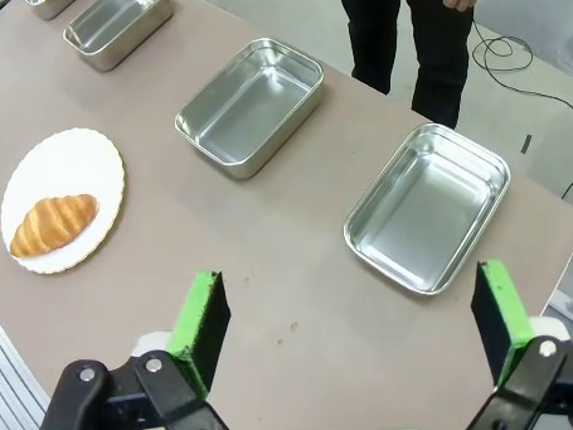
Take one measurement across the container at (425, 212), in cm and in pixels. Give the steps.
Real size ≈ 13.1 cm
Edge pixels: (379, 177), (477, 237)
Size in pixels = √((477 - 379)² + (237 - 177)²) = 115 px
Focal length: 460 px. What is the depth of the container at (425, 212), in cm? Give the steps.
Depth = focal length × real size / size in pixels = 460 × 13.1 / 115 = 52.4 cm
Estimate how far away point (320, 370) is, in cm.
43.5
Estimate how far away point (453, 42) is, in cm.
106.3
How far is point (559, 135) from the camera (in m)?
1.534
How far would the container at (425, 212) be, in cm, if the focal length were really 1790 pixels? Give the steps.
Depth = focal length × real size / size in pixels = 1790 × 13.1 / 115 = 203.9 cm
